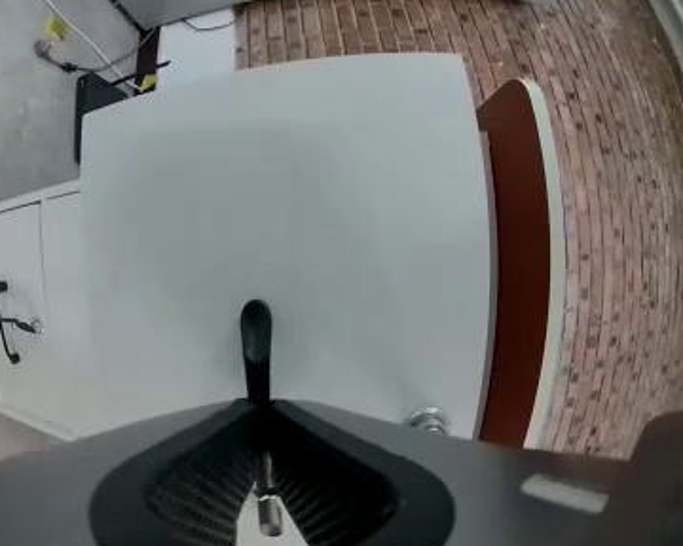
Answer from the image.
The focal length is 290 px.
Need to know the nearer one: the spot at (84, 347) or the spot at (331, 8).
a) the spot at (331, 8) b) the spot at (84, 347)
b
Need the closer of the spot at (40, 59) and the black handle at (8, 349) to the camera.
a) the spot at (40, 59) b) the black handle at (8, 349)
b
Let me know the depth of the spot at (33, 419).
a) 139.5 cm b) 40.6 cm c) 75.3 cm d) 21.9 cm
d
